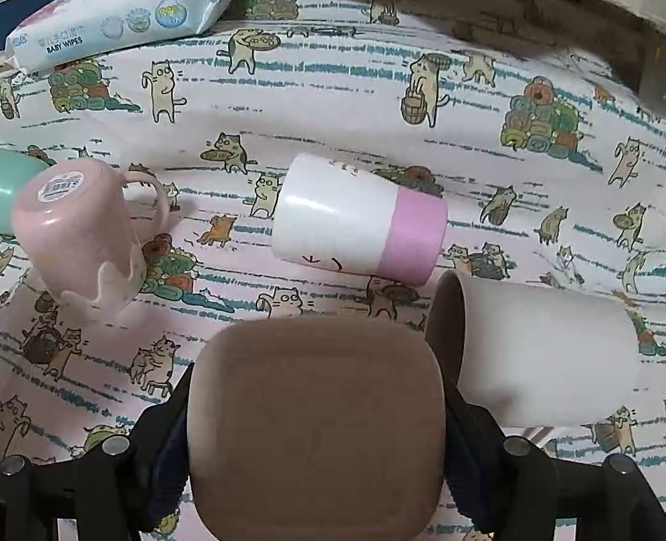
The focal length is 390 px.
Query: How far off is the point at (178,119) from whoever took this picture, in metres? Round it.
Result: About 0.27m.
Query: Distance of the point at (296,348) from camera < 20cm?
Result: Yep
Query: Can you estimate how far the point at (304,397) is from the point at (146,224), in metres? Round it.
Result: About 0.27m.
